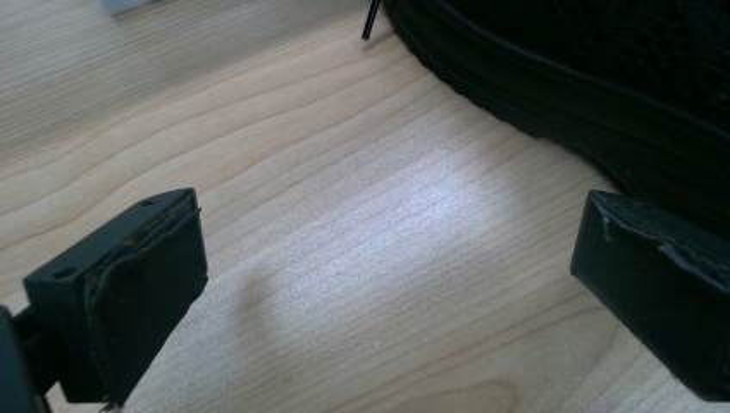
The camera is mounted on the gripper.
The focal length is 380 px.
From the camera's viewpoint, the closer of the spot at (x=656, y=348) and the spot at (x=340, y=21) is the spot at (x=656, y=348).
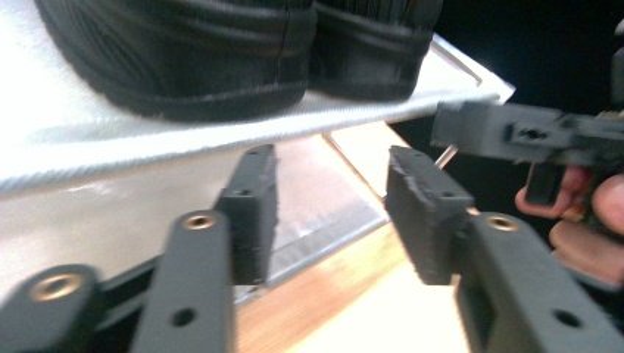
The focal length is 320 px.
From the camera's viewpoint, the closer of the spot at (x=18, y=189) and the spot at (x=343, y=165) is the spot at (x=18, y=189).
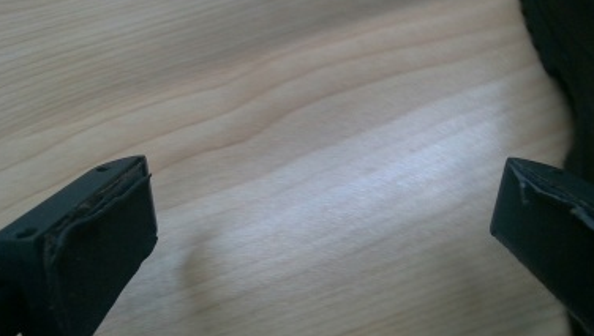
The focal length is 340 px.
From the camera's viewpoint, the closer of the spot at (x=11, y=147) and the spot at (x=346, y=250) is the spot at (x=346, y=250).
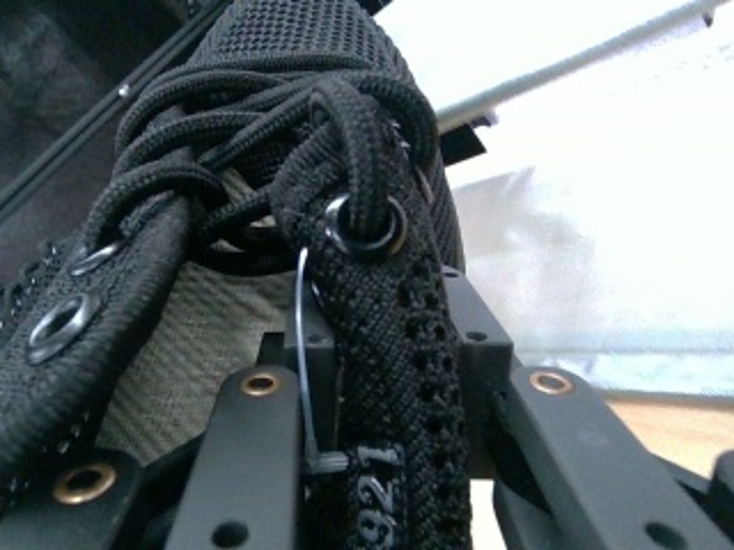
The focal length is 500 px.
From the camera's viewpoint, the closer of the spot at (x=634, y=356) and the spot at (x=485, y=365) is the spot at (x=485, y=365).
